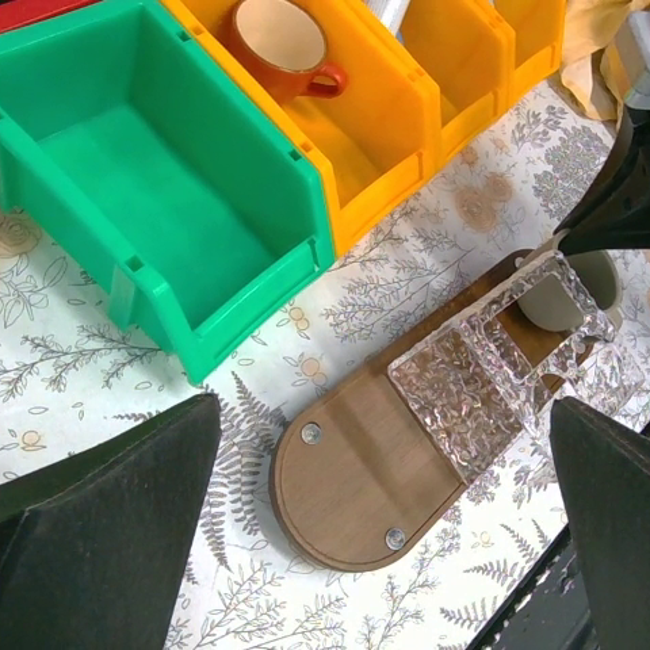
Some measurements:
- required lateral move for the orange cup: Left
- fingertip plane to the orange cup: 12 inches
